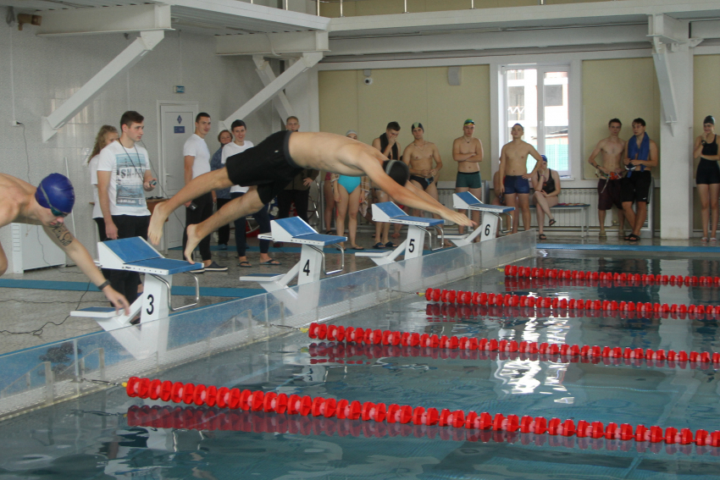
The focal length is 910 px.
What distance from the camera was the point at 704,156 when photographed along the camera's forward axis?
10733mm

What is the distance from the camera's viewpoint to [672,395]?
14.8ft

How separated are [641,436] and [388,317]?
2972mm

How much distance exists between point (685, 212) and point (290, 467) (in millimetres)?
9084

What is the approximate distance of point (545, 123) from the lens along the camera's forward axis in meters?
12.6

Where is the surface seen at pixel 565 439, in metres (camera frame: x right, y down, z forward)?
(0.88, 0.85, 3.90)

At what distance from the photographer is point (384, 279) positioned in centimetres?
731

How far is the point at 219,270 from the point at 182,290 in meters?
1.32

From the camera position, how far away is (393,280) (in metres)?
7.48

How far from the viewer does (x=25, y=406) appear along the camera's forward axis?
429 centimetres

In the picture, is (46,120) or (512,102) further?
(512,102)

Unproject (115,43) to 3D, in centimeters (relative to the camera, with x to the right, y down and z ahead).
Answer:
(-278, -224, 1043)

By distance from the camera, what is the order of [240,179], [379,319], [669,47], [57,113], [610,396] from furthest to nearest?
[669,47] → [57,113] → [379,319] → [240,179] → [610,396]

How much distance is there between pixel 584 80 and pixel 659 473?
30.8ft

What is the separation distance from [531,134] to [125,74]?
5.59 metres

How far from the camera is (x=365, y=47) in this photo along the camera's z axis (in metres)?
12.9

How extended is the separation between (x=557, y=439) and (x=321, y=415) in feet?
3.68

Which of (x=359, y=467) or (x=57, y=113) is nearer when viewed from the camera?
(x=359, y=467)

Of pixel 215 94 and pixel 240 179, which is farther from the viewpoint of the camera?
pixel 215 94

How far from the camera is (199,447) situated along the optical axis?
12.7 ft

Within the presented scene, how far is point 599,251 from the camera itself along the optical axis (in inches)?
410

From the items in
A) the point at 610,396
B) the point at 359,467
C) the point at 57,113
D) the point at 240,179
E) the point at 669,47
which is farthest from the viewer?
the point at 669,47

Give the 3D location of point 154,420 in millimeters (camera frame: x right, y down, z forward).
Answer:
(-954, 839, 4258)
